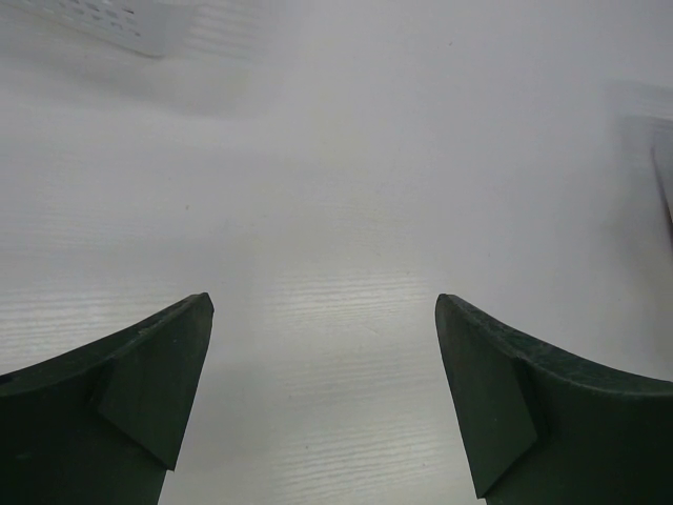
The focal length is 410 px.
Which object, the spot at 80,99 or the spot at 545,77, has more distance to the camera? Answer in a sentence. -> It would be the spot at 545,77.
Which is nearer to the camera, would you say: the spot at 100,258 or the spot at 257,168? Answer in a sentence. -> The nearer one is the spot at 100,258.
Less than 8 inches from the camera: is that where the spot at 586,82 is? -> No
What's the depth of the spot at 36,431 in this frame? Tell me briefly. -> Roughly 2.5 inches.
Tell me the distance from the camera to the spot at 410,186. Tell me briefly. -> Maybe 13.8 inches.
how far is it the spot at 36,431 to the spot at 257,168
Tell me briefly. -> approx 10.1 inches
